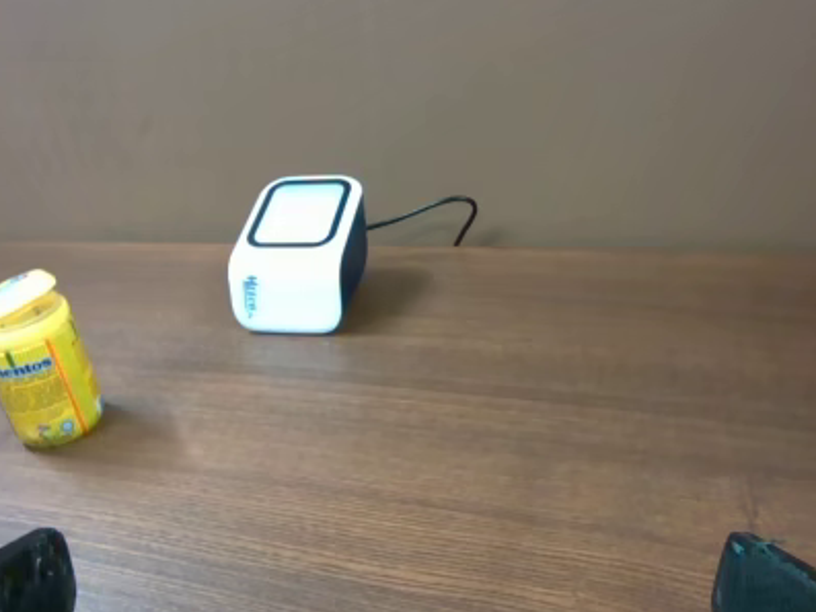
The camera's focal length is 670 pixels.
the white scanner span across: 106 mm.
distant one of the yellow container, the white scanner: The white scanner.
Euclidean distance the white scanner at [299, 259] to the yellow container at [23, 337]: 190 mm.
